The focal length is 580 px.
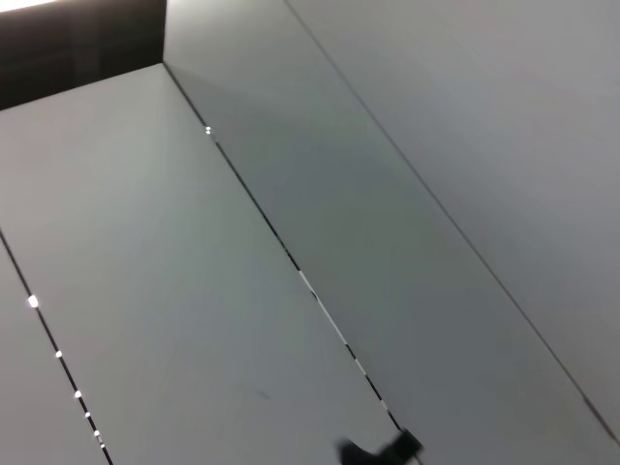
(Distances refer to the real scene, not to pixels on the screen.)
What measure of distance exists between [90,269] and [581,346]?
742 mm

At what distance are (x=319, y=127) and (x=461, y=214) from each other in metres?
0.300

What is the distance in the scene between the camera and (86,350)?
2.943 feet

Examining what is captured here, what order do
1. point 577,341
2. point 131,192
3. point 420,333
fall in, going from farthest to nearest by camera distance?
point 131,192, point 420,333, point 577,341

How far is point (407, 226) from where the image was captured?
0.943m

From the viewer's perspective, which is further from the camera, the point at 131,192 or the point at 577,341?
the point at 131,192

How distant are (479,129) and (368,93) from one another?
0.661 ft

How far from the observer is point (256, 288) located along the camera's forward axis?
39.90 inches

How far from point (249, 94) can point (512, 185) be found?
522 mm

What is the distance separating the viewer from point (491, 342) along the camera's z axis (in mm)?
855

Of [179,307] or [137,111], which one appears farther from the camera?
[137,111]

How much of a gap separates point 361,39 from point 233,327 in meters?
0.513

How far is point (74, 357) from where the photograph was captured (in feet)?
2.909

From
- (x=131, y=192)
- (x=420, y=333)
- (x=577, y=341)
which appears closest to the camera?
(x=577, y=341)

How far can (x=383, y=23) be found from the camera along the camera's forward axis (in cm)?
90.8

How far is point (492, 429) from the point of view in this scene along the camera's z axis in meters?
0.834

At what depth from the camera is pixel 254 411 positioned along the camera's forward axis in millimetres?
916

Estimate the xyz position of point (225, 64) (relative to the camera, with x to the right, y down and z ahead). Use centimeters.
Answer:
(-17.4, -32.3, 112.3)

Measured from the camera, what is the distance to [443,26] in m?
0.837

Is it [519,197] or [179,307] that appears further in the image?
[179,307]

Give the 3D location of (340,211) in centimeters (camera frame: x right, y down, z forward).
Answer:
(4.1, -3.9, 101.1)

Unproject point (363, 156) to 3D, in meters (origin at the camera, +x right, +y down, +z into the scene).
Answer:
(0.079, -0.130, 0.982)

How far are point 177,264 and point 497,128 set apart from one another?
556mm
